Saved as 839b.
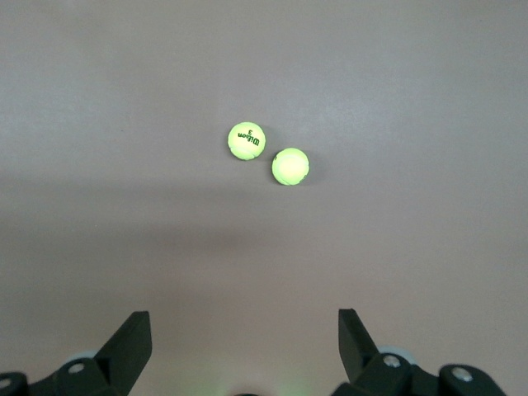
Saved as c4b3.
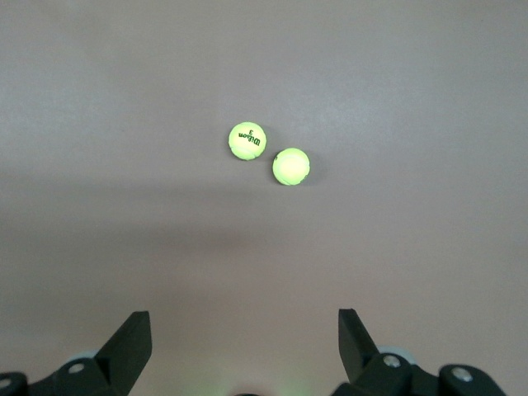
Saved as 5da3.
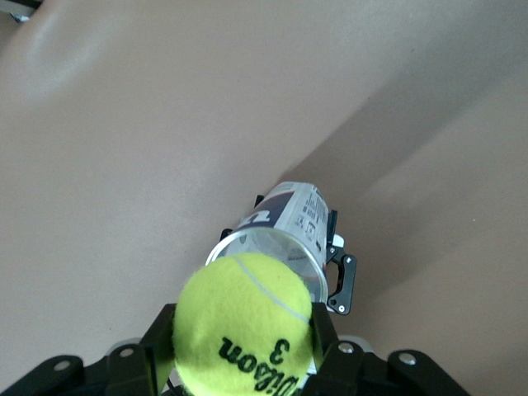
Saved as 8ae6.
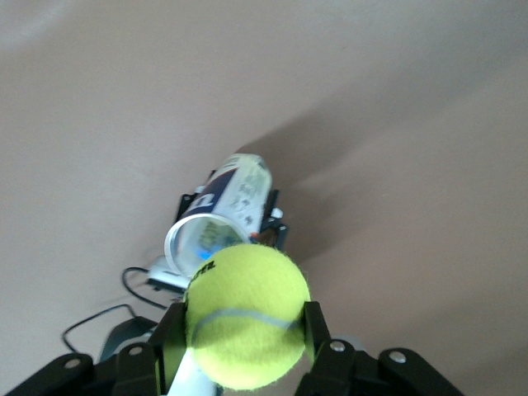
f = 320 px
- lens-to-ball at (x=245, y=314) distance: 137 millimeters.
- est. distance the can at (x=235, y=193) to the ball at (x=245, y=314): 150 millimeters.
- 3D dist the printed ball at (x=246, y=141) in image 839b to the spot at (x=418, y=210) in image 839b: 363 millimeters.
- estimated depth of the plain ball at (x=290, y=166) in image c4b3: 562 millimeters.
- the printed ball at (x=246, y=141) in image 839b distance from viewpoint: 560 millimeters.
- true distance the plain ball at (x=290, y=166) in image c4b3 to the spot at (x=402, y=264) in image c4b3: 312 millimeters.
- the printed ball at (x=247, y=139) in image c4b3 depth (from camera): 559 millimeters.
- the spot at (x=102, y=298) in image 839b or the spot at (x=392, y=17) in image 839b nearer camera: The spot at (x=392, y=17) in image 839b.
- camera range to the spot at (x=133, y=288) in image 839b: 684 millimeters.
